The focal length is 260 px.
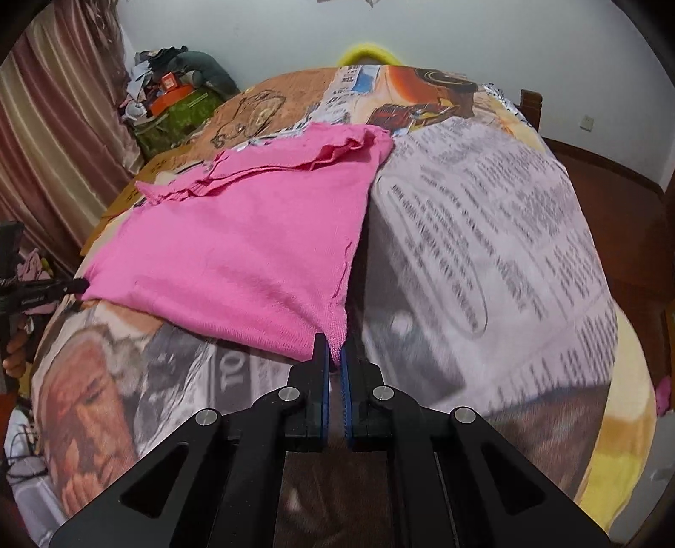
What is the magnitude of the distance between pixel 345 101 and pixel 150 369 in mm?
389

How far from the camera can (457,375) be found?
0.118m

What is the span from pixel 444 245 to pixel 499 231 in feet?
0.120

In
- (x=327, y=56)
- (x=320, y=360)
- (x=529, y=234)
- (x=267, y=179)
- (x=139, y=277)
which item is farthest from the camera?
(x=327, y=56)

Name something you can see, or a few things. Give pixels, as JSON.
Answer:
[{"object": "curtain", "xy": [49, 137]}]

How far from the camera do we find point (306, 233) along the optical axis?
0.166 metres

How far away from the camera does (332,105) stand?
1.117 feet

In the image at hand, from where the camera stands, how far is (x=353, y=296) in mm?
162

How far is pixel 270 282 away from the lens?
14.5 centimetres

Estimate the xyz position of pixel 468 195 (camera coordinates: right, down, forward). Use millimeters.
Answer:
(87, -53, 153)

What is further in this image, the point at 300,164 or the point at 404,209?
the point at 300,164

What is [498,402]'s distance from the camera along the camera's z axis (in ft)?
0.336

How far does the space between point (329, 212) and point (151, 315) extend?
15.5 centimetres

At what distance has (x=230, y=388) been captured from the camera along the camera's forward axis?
13.0 cm

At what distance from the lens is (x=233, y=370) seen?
0.451 feet

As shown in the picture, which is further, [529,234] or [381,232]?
[381,232]

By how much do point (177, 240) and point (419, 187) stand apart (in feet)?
0.638

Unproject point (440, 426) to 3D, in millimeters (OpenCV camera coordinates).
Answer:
(30, 44, 63)
